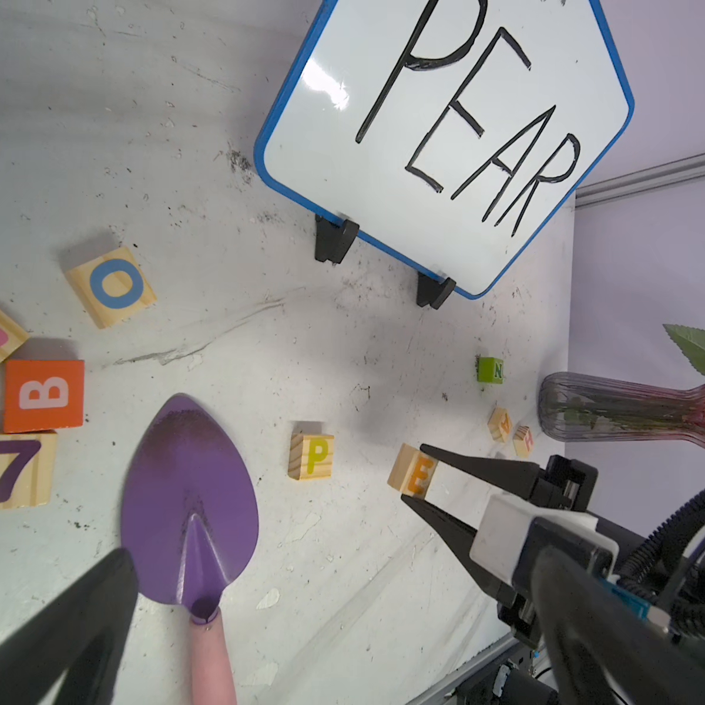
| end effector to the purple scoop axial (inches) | 3.5 |
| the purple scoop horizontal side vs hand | left |
